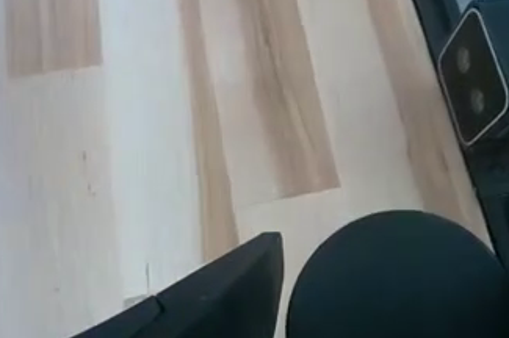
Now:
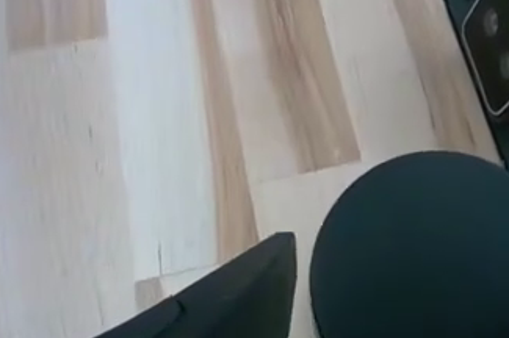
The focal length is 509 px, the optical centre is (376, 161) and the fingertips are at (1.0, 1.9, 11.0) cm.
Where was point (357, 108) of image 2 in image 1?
[337, 136]
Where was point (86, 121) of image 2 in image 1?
[81, 145]
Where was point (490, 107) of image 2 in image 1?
[463, 137]
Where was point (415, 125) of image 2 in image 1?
[392, 154]
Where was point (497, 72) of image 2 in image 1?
[468, 106]
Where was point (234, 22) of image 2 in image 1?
[223, 53]
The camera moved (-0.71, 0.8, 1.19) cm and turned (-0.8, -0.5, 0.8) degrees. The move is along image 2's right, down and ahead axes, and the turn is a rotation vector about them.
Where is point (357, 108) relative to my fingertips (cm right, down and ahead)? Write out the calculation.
Same point in image 1: (337, 136)
Lens distortion: small
With the camera's turn undone = (337, 136) rotated by (0.8, 0.5, -0.8) degrees = (341, 129)
Shift in y = 129 - 108 = 21 px
Pixels from centre = 129 - 161 = -32 px
Depth = (focal length * move down - pixels from centre * move ahead) / shift = (509 * 0.8 - (-32) * 1.19) / 21 = (407.2 - (-38.08)) / 21 = 445.28 / 21 = 21.2 cm
Right of the camera = (x - centre x) * depth / focal length = (357 - 376) * 21.2 / 509 = -0.8 cm
Down from the camera = (y - centre y) * depth / focal length = (108 - 161) * 21.2 / 509 = -2.2 cm
From the fingertips = (right, down, depth) - fingertips = (-0.8, -2.2, 21.2) - (1.0, 1.9, 11.0) = (-1.8, -4.1, 10.2) cm
Between the fingers? no
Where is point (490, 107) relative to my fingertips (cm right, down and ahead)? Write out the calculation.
Same point in image 1: (463, 137)
Lens distortion: small
With the camera's turn undone = (463, 137) rotated by (0.8, 0.5, -0.8) degrees = (467, 129)
Shift in x = 467 - 490 = -23 px
Pixels from centre = 467 - 376 = 91 px
Depth = (focal length * move right - pixels from centre * move ahead) / shift = (509 * (-0.71) - 91 * 1.19) / (-23) = (-361.39 - 108.29) / (-23) = -469.68 / (-23) = 20.4 cm
Right of the camera = (x - centre x) * depth / focal length = (490 - 376) * 20.4 / 509 = 4.6 cm
Down from the camera = (y - centre y) * depth / focal length = (107 - 161) * 20.4 / 509 = -2.2 cm
From the fingertips = (right, down, depth) - fingertips = (4.6, -2.2, 20.4) - (1.0, 1.9, 11.0) = (3.6, -4.1, 9.4) cm
Between the fingers? no
